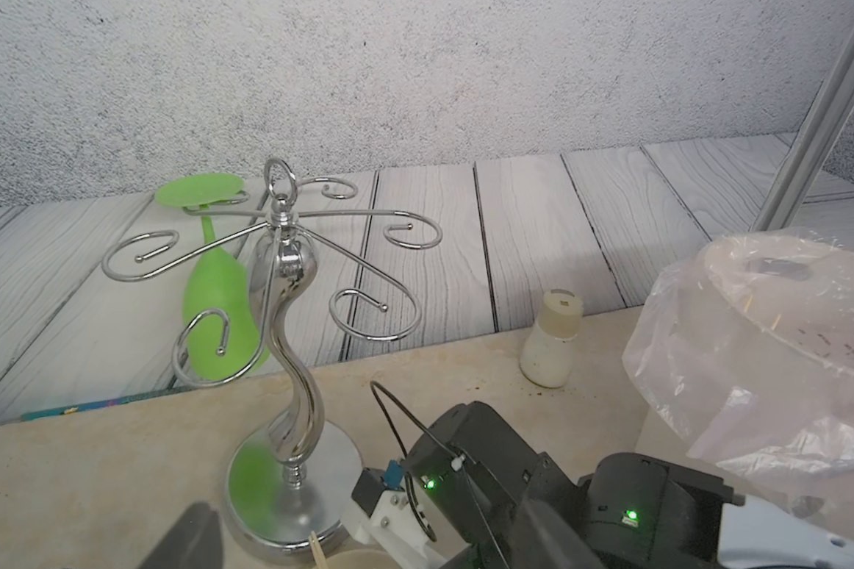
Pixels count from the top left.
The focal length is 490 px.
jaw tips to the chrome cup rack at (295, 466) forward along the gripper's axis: 0.270 m
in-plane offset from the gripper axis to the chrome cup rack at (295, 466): left: 0.056 m, down: 0.309 m
